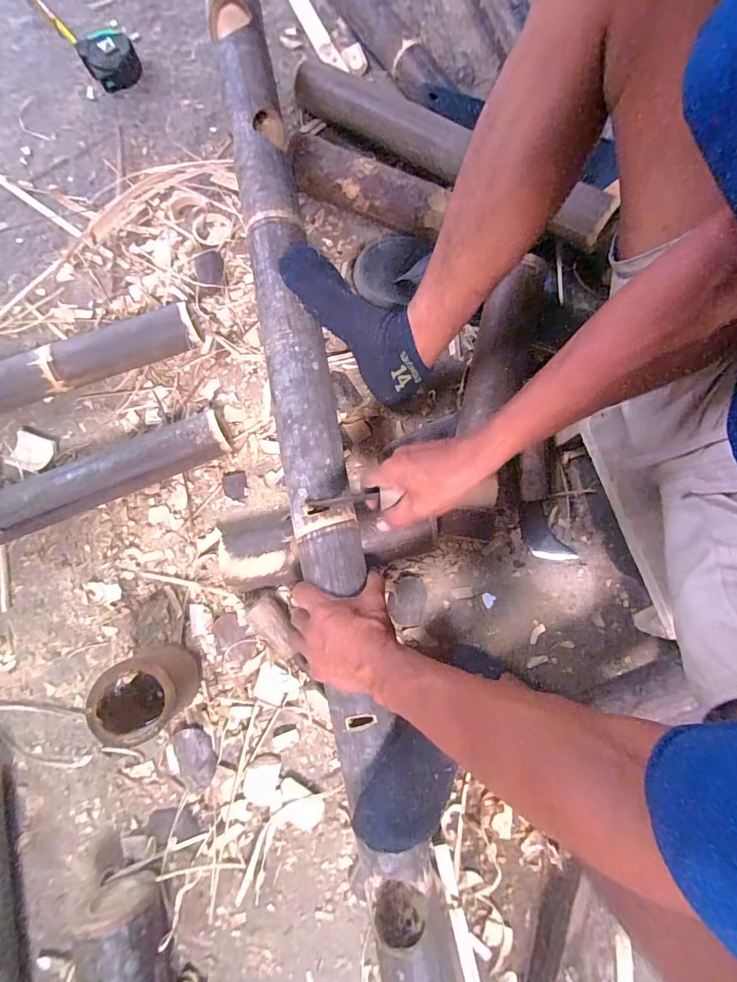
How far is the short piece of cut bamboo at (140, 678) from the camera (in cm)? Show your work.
Opposite edges: (88, 726), (200, 667)
Real size ≈ 14.9 cm
Size in the image = √((200 - 88)² + (726 - 667)²) = 127 px
Focal length ≈ 420 px
Depth = focal length × real size / size in the image = 420 × 14.9 / 127 = 49.3 cm
